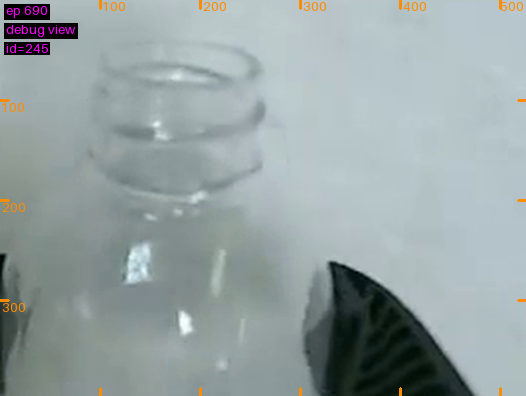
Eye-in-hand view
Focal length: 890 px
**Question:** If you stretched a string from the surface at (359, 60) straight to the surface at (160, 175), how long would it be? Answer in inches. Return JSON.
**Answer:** {"value_in": 1.2}

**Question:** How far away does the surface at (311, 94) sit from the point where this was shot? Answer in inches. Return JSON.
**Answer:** {"value_in": 4.7}

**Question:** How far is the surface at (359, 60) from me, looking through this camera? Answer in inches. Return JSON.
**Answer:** {"value_in": 4.6}

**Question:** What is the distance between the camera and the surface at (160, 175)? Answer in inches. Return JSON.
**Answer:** {"value_in": 4.6}

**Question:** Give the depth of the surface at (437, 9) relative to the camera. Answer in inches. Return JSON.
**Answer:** {"value_in": 4.6}

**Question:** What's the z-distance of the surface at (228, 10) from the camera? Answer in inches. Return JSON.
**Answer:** {"value_in": 4.5}

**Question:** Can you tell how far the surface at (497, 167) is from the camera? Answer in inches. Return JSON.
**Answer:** {"value_in": 4.9}

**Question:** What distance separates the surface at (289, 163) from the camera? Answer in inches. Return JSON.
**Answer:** {"value_in": 4.8}

